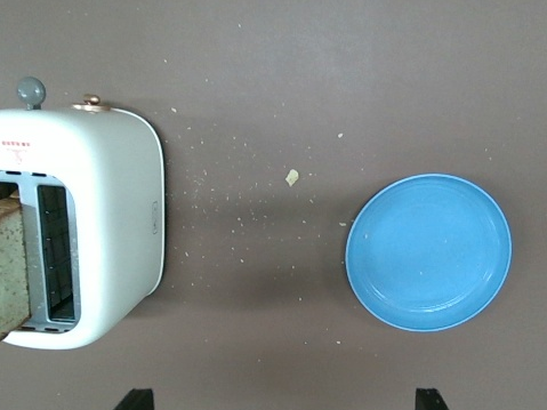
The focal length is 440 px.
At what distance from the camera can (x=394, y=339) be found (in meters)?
0.561

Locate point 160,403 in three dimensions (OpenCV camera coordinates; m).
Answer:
(-0.158, 0.278, 0.617)

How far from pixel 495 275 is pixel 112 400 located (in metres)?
0.542

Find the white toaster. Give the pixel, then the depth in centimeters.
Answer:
(95, 232), 40.4 centimeters

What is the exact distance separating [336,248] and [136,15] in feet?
1.154

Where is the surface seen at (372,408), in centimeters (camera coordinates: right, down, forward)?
(13.7, 28.1, 58.4)

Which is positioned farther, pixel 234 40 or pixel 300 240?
pixel 300 240

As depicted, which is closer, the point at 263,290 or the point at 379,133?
the point at 379,133

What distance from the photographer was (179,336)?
593 mm

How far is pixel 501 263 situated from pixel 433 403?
444 millimetres

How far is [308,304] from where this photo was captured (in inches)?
22.24

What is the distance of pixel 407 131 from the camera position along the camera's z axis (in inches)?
20.06

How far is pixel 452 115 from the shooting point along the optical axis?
19.68 inches

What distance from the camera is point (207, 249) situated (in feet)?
1.852

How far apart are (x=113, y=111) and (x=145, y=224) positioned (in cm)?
12.7

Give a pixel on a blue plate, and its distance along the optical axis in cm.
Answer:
[428, 252], 52.9 cm

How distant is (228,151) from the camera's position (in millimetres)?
537

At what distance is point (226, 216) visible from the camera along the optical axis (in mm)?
553

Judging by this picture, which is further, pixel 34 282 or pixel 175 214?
pixel 175 214
